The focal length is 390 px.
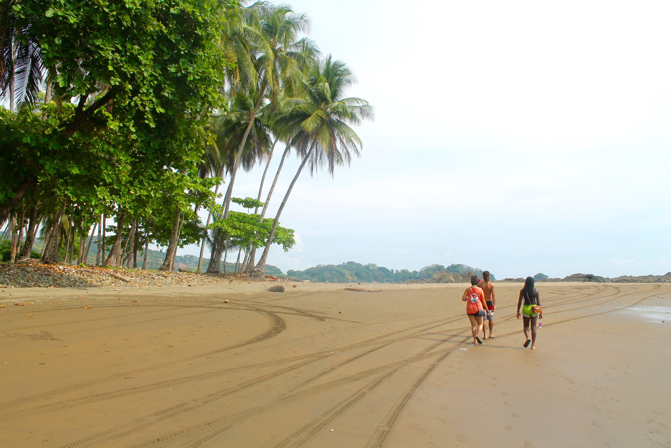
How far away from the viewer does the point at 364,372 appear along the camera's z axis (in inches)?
206

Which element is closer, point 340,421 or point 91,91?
point 340,421

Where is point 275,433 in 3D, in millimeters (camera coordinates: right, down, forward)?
(-495, 1727, 3219)

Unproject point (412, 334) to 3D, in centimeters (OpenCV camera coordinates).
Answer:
(160, 231, 817)

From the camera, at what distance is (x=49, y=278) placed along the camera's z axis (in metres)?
11.5

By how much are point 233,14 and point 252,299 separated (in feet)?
26.9

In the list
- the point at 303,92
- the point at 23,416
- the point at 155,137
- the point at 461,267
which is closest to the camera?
the point at 23,416

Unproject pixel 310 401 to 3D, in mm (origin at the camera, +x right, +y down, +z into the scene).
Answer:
(-255, 1825, 4020)

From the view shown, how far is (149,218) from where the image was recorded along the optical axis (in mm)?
24656

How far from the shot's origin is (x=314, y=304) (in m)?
12.0

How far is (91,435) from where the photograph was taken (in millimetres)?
2967

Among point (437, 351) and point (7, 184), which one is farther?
point (7, 184)

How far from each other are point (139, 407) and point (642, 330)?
10.9 metres

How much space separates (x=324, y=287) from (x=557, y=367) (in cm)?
1404

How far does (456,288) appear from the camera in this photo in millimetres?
21422

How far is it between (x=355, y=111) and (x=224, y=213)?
10.8 metres

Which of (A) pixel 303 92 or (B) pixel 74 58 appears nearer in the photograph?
(B) pixel 74 58

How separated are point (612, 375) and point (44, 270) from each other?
47.9 ft

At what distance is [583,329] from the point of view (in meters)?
9.46

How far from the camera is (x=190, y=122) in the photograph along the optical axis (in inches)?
431

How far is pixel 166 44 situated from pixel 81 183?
471 cm

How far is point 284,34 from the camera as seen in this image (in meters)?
23.1

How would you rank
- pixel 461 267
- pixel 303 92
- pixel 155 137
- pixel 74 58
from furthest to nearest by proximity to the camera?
pixel 461 267 > pixel 303 92 > pixel 155 137 > pixel 74 58
